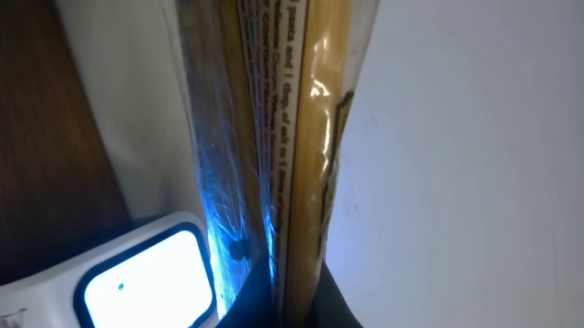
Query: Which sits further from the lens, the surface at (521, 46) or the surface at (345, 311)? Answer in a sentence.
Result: When the surface at (345, 311) and the surface at (521, 46) are compared by camera distance, the farther is the surface at (521, 46).
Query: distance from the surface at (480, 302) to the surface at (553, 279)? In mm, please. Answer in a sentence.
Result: The actual distance between the surface at (480, 302) and the surface at (553, 279) is close to 53 mm.
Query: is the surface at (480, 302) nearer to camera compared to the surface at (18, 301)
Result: no
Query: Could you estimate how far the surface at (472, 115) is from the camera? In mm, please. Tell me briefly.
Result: The surface at (472, 115) is at a depth of 207 mm.
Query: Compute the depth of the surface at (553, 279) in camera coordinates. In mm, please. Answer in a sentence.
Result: Seen from the camera, the surface at (553, 279) lies at a depth of 217 mm.
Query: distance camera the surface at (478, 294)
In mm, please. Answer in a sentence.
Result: The range from the camera to the surface at (478, 294) is 232 mm.
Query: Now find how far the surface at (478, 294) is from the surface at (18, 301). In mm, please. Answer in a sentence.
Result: Going straight from the surface at (18, 301) to the surface at (478, 294) covers 294 mm.
